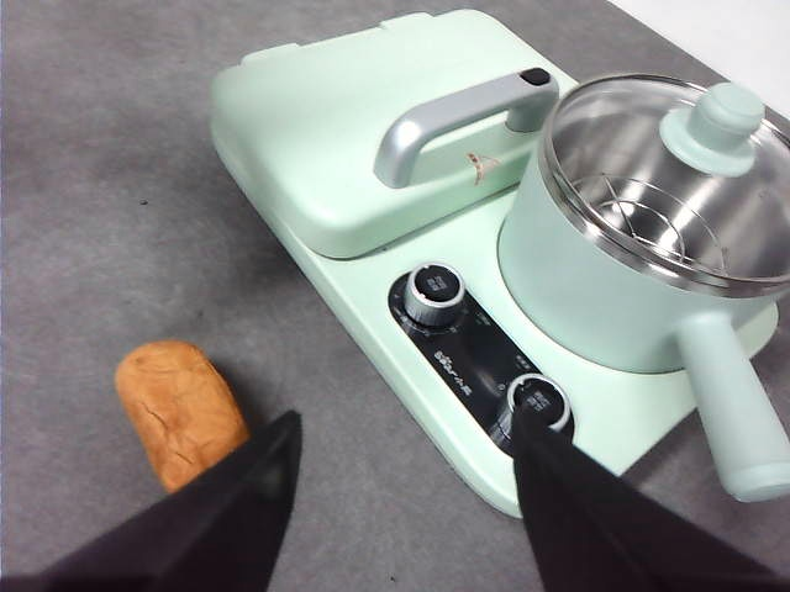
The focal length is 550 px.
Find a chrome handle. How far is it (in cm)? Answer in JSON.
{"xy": [527, 93], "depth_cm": 35.0}
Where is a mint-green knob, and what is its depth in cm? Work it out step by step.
Pixel: (709, 135)
Endpoints: (701, 170), (719, 84)
Size in pixels = sqrt((719 - 701)**2 + (170 - 84)**2) = 88 px
Real size ~ 4.2 cm
Depth = focal length * real size / size in pixels = 550 * 4.2 / 88 = 26.2 cm
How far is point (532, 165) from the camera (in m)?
0.308
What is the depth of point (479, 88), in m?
0.342
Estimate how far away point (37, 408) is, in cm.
31.8
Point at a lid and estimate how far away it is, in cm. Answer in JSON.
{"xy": [698, 209], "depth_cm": 33.6}
